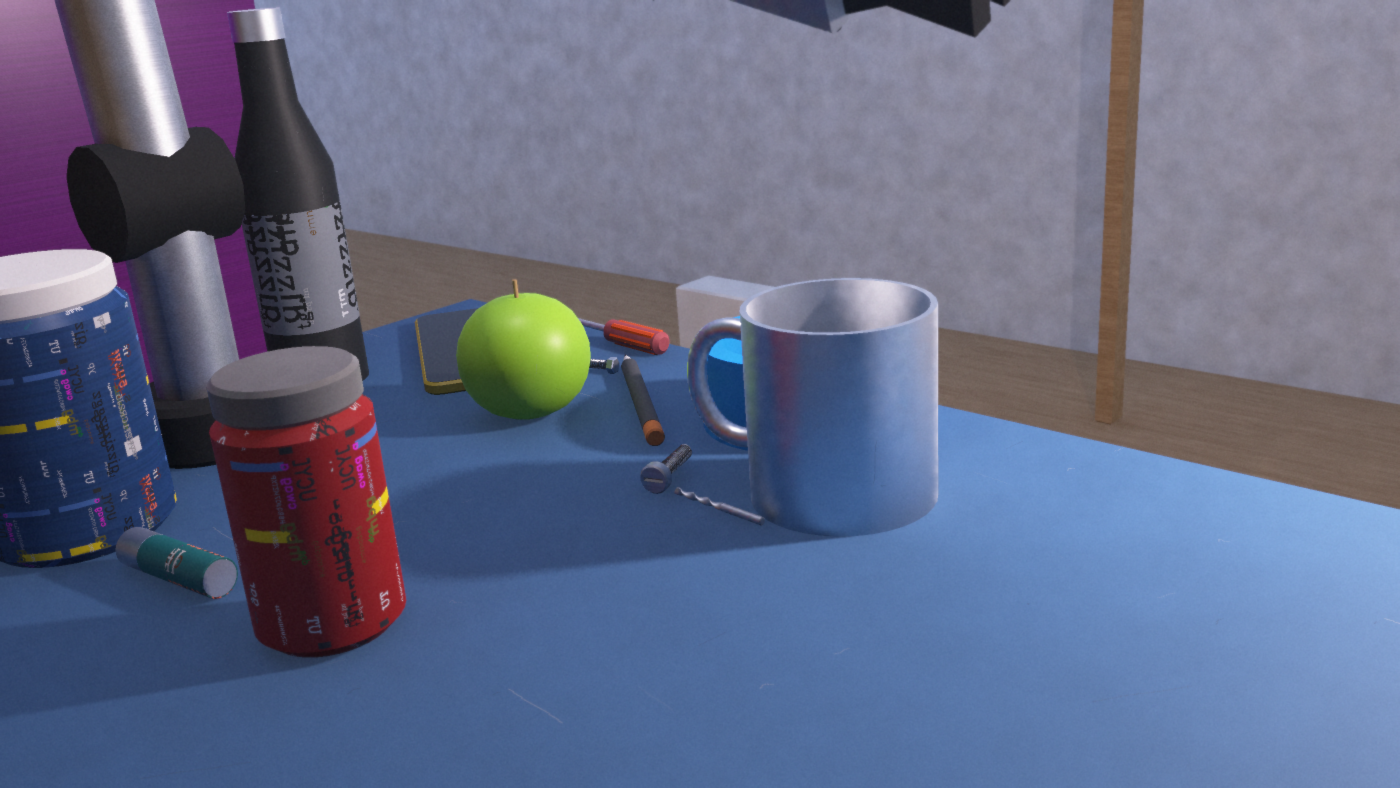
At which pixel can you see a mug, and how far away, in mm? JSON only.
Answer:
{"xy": [833, 403], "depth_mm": 528}

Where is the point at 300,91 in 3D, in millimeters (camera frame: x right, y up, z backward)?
(-1586, 1201, -4921)

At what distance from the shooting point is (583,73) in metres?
3.85

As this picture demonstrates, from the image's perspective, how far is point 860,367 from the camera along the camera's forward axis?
0.52 m

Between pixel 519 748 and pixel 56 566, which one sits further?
pixel 56 566

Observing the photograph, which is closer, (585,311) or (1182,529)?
(1182,529)

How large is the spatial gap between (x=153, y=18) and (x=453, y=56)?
3.77m

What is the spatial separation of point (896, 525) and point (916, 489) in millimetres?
18

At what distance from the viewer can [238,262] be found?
1.12 m

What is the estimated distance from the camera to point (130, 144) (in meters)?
0.63

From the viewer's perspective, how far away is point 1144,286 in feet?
9.37

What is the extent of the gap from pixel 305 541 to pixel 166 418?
25.0 cm

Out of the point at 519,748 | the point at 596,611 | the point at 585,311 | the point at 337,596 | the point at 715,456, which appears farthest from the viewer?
the point at 585,311

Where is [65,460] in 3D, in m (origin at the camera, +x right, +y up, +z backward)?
(-0.285, -0.030, -0.557)

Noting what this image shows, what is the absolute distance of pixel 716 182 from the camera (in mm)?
3622

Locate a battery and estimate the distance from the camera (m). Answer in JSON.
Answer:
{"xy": [177, 562], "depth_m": 0.537}

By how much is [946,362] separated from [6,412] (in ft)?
8.60

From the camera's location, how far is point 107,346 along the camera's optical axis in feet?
1.85

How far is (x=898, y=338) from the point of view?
1.717ft
